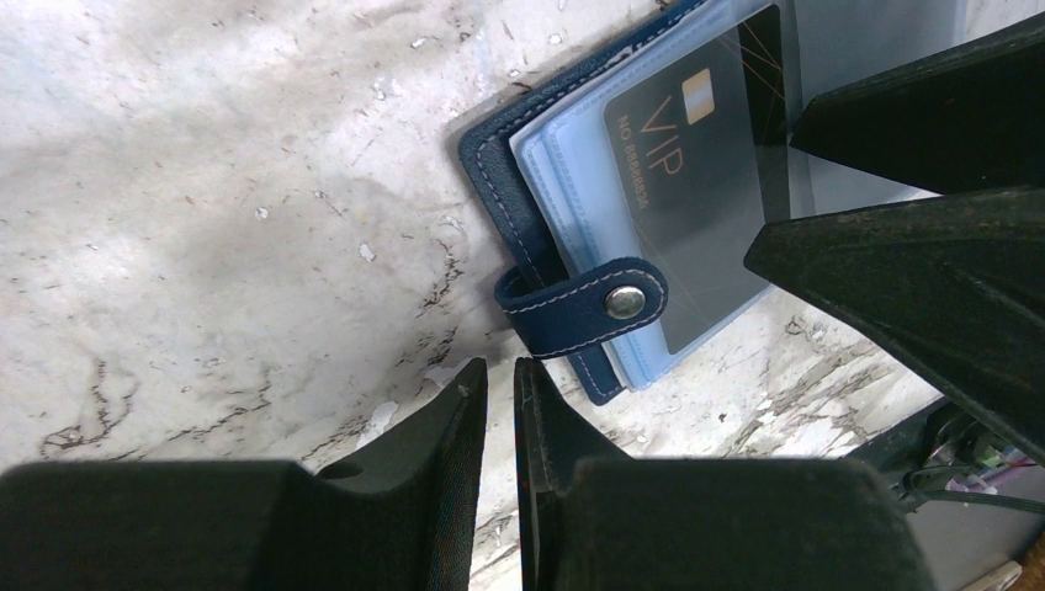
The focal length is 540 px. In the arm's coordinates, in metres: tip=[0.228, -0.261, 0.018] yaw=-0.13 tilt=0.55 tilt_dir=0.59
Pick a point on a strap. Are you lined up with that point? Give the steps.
Strap: pixel (563, 317)
Going straight down, the gripper lands at: (490, 353)
Error right in the image ≈ 0.009 m
Error up in the image ≈ 0.024 m
Image right, in the arm's axes = (cos(yaw), sin(yaw)) = (cos(-0.13), sin(-0.13)) = (0.992, -0.130)
Image up, in the arm's axes = (-sin(yaw), cos(yaw)) = (0.130, 0.992)
Move = error right · image right + error up · image up = 0.009 · (0.992, -0.130) + 0.024 · (0.130, 0.992) = (0.012, 0.023) m
Goal = tip + move = (0.228, -0.261) + (0.012, 0.023) = (0.240, -0.238) m
Distance to move = √(0.012² + 0.023²) = 0.026 m
Lined up (within 0.02 m)? 0.026 ≥ 0.02, so no
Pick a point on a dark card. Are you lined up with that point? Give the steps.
Dark card: pixel (690, 120)
Going straight down, the gripper lands at: (490, 353)
Error right in the image ≈ 0.049 m
Error up in the image ≈ 0.064 m
Image right, in the arm's axes = (cos(yaw), sin(yaw)) = (cos(-0.13), sin(-0.13)) = (0.992, -0.130)
Image up, in the arm's axes = (-sin(yaw), cos(yaw)) = (0.130, 0.992)
Move = error right · image right + error up · image up = 0.049 · (0.992, -0.130) + 0.064 · (0.130, 0.992) = (0.057, 0.057) m
Goal = tip + move = (0.228, -0.261) + (0.057, 0.057) = (0.285, -0.204) m
Distance to move = √(0.057² + 0.057²) = 0.081 m
Lined up (within 0.02 m)? 0.081 ≥ 0.02, so no
